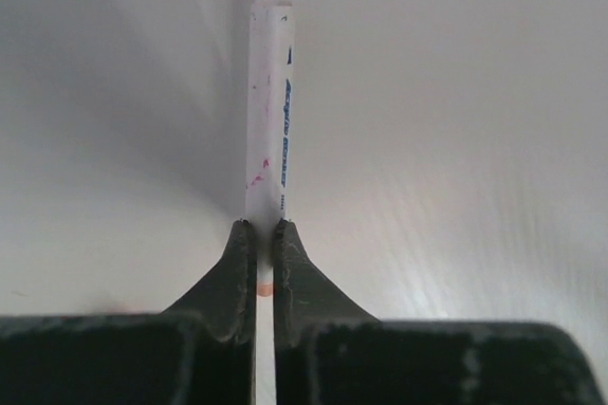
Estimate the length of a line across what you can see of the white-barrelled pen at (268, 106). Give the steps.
Real size ≈ 1.2 cm
Endpoints: (248, 106), (289, 107)
Size in the image = √((289 - 248)² + (107 - 106)²) = 41 px
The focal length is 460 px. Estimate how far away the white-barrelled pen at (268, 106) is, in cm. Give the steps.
Depth = focal length × real size / size in the image = 460 × 1.2 / 41 = 13.5 cm
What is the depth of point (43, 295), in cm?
15.4
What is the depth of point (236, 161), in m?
0.149
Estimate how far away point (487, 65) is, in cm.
15.4
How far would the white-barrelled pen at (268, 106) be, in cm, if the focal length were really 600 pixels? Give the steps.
Depth = focal length × real size / size in the image = 600 × 1.2 / 41 = 17.6 cm
